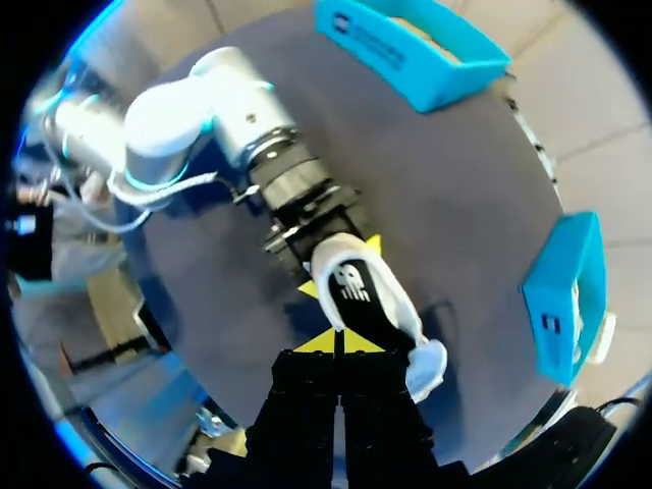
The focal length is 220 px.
The z-distance from the camera to the sneaker at (369,308) is 27 centimeters.
Of the spot at pixel (455,286) and the spot at pixel (173,368), nearest the camera position is the spot at pixel (455,286).
Of the spot at pixel (312,213) and the spot at pixel (401,285), the more distant from the viewpoint is the spot at pixel (401,285).
From where the picture was taken, the spot at pixel (523,255) is about 34 centimeters away.
Along the camera's viewing axis, the spot at pixel (437,312) is 32 centimeters out.
The spot at pixel (186,285) has a depth from the camera of 29 centimeters.
